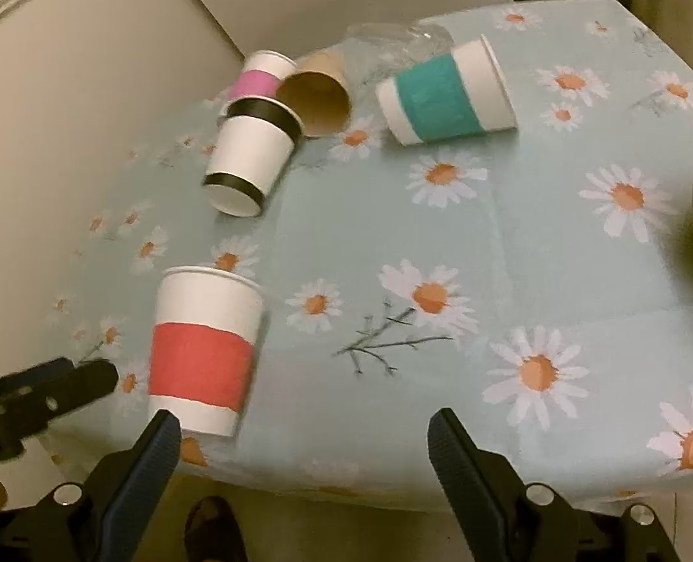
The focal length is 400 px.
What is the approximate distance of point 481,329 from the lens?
205mm

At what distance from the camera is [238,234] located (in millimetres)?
332

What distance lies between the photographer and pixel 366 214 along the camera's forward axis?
28.4 cm

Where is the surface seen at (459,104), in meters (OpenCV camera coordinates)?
(0.079, -0.120, 0.243)

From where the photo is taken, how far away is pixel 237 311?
0.223m

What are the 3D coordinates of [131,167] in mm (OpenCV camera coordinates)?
(-338, -191, 553)

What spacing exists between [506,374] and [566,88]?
25.3 cm

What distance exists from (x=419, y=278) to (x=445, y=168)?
9.4 centimetres

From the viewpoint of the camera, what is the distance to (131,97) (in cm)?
95.6

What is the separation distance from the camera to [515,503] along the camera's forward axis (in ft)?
0.238

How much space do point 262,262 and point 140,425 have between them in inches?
6.39

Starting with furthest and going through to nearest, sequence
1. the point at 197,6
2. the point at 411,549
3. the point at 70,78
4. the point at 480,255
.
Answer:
the point at 197,6, the point at 70,78, the point at 411,549, the point at 480,255

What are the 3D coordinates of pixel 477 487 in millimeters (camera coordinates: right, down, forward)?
(32, 47, 80)

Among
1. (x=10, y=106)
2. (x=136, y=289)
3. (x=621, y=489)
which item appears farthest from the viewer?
(x=10, y=106)

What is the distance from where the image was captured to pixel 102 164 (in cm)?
85.6

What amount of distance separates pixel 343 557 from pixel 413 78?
637 mm

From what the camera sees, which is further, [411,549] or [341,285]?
[411,549]

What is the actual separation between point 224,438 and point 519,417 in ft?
0.581

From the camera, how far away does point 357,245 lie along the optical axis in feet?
0.891

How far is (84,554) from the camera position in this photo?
0.050 meters

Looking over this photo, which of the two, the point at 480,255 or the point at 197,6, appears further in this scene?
the point at 197,6

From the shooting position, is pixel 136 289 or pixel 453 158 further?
pixel 136 289
